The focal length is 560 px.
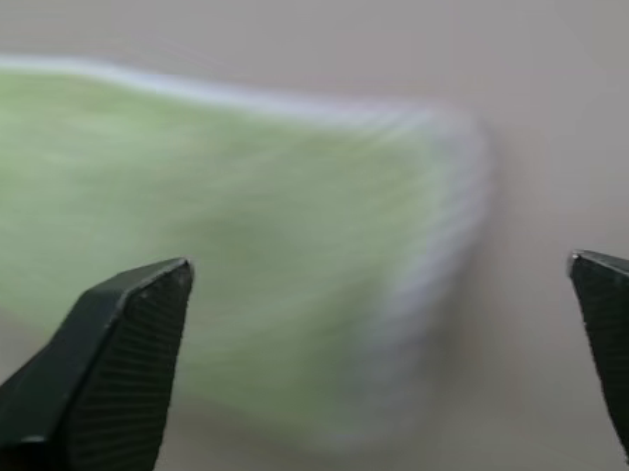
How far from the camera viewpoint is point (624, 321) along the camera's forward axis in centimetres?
8.2

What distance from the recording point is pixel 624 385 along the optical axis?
82 millimetres

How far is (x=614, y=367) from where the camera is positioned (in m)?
0.085

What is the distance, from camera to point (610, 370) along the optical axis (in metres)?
0.087

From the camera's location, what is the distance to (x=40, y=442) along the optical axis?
56 millimetres

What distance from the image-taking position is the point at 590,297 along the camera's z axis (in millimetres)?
94

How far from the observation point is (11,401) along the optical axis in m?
0.060
